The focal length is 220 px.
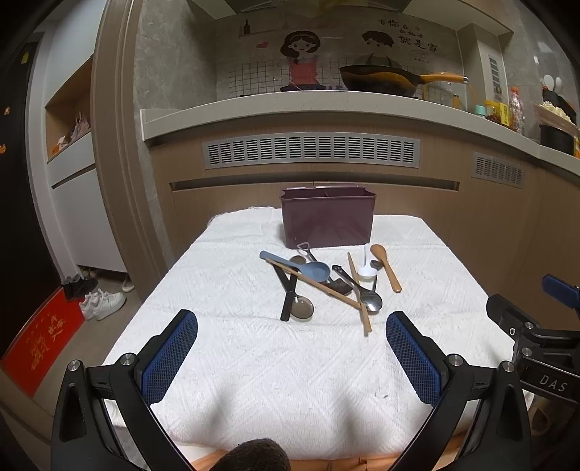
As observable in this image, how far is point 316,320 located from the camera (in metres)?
0.283

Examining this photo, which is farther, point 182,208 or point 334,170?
point 182,208

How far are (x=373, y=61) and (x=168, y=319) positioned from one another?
128.5 centimetres

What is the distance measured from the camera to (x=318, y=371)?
0.705 feet

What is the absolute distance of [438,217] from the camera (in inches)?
22.09

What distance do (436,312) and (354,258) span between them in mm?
185

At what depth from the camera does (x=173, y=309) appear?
302mm

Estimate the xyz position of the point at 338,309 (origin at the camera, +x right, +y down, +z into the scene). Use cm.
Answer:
(6.6, 9.0, 29.8)

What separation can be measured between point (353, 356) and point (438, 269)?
10.16 inches

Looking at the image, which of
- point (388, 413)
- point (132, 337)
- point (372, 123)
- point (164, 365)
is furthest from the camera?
point (372, 123)

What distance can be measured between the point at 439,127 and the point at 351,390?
0.631 metres

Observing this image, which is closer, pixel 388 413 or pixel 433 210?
pixel 388 413

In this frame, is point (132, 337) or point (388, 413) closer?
point (388, 413)

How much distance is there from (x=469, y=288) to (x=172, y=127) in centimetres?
79.7

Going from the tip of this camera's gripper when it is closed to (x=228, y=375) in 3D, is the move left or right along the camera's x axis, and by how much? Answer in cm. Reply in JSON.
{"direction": "left", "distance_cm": 6.9}

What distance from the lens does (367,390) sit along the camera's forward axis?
0.186 meters

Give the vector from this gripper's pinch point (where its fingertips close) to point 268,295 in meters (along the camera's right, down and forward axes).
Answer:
(-0.034, 0.042, 0.203)

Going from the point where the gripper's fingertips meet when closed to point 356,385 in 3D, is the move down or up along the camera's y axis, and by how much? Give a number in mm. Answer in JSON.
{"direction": "down", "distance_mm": 113}

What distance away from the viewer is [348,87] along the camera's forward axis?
2.233 ft

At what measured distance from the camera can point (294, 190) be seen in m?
0.472

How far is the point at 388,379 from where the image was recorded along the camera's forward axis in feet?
0.635

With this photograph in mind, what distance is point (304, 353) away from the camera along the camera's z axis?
0.781 ft

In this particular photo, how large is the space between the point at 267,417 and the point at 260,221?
474 millimetres

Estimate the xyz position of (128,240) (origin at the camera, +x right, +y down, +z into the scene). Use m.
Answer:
(-0.522, -0.014, 0.578)

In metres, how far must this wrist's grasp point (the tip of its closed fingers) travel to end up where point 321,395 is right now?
0.135

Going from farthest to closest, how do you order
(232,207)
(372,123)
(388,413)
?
1. (232,207)
2. (372,123)
3. (388,413)

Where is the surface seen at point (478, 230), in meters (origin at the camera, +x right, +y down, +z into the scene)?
(0.633, -0.046, 0.554)
